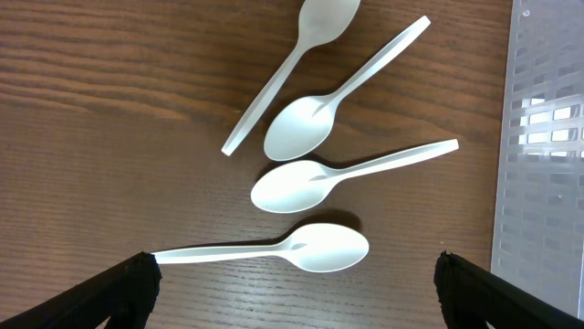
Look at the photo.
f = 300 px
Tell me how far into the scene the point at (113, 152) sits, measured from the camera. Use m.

0.228 meters

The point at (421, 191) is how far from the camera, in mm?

237 millimeters

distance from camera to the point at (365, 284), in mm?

236 millimeters

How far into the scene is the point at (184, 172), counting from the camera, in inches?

9.1 inches

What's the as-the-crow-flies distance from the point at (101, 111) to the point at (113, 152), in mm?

33 millimeters

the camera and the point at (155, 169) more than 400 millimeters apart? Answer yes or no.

no

